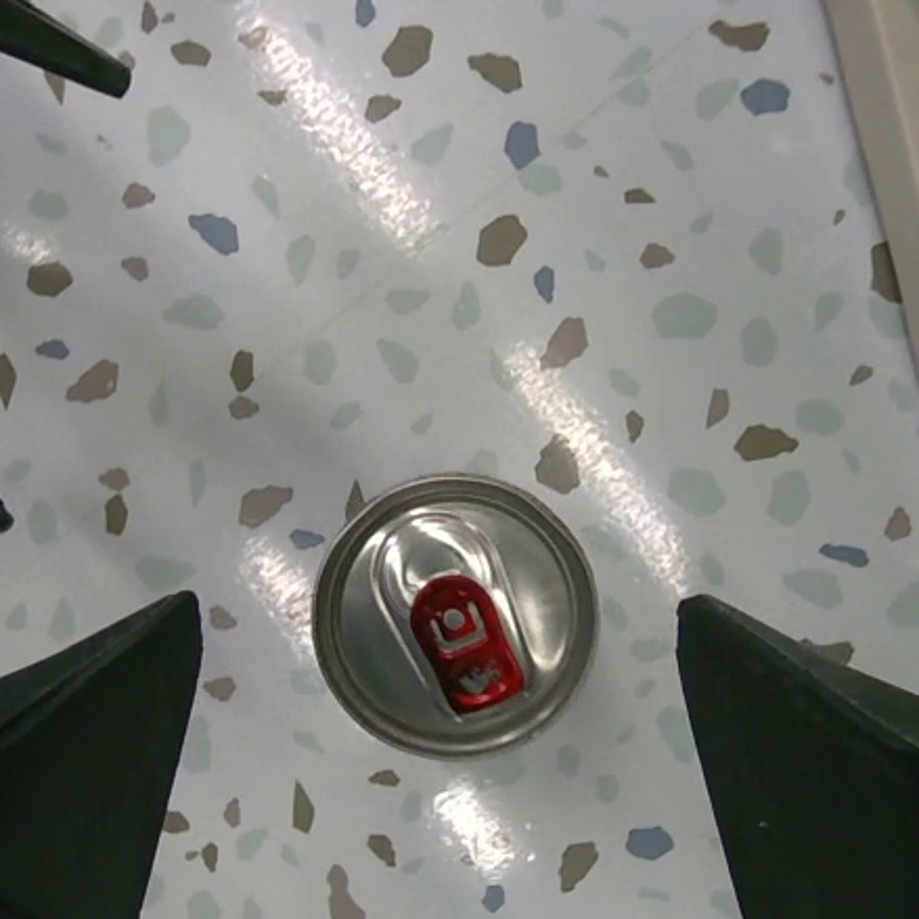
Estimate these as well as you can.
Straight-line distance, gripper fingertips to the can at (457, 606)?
About 4 mm.

